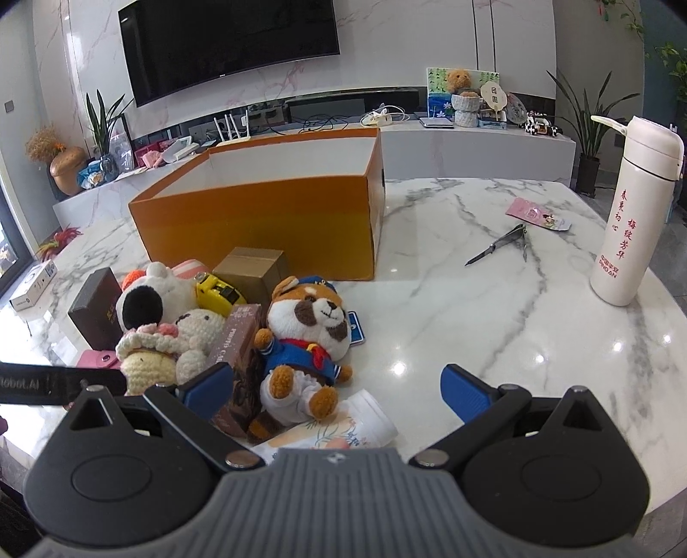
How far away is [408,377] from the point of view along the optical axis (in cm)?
24.6

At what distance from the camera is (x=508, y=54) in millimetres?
1161

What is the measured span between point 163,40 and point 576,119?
2.30 meters

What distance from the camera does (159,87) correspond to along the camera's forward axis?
1.32 meters

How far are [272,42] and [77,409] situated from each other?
65.96 inches

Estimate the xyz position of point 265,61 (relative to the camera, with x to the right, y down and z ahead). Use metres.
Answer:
(-0.352, -1.115, 1.255)

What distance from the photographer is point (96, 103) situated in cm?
130.7

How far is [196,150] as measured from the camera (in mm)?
1546

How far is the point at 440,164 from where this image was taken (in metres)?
1.40

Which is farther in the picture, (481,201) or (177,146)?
(177,146)

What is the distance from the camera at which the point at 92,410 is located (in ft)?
0.22

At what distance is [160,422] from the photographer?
72 mm

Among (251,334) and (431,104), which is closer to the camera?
(251,334)

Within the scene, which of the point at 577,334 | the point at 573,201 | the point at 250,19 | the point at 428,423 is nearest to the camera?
the point at 428,423

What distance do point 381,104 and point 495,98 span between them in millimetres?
607

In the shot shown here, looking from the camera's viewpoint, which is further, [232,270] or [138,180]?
[138,180]

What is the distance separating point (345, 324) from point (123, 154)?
217.8cm

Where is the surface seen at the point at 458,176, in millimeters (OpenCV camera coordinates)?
(581, -553, 1422)

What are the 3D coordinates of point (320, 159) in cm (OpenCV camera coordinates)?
(-2.8, -20.2, 47.1)

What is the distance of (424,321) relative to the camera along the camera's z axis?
0.950 ft

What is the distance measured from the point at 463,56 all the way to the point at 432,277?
1.55 m

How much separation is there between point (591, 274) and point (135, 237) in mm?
734

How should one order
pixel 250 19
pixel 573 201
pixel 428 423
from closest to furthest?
pixel 428 423 → pixel 573 201 → pixel 250 19
